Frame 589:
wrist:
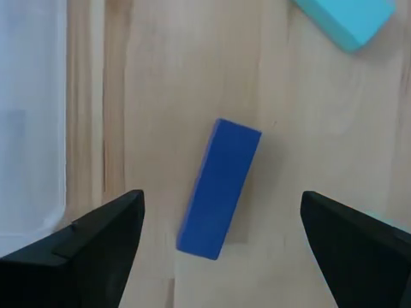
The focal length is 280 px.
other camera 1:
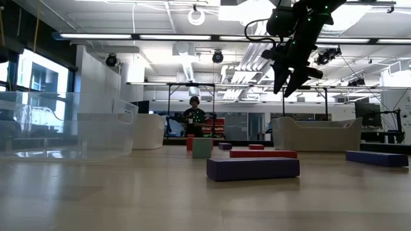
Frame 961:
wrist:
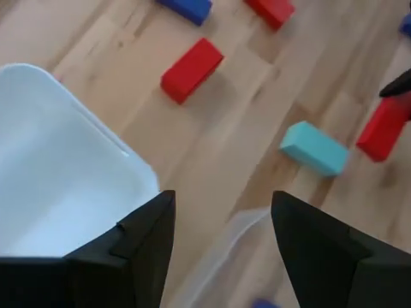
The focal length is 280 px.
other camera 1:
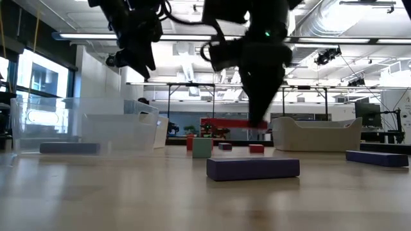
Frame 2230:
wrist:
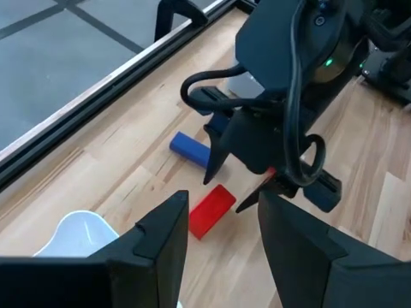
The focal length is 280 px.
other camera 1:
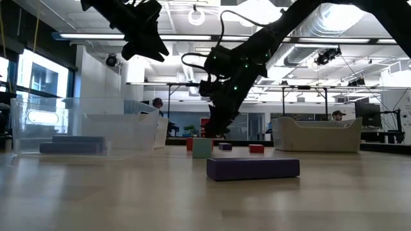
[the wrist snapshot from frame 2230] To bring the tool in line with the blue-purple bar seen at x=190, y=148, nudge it left.
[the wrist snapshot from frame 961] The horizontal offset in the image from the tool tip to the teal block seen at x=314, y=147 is 0.104 m to the right.
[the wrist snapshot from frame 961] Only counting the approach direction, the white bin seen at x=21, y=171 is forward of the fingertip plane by 0.132 m.
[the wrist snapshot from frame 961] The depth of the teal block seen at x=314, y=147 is 0.286 m.
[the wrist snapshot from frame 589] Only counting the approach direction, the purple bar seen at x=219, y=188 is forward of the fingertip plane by 0.042 m.
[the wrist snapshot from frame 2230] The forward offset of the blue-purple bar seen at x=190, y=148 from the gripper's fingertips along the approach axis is 0.264 m.
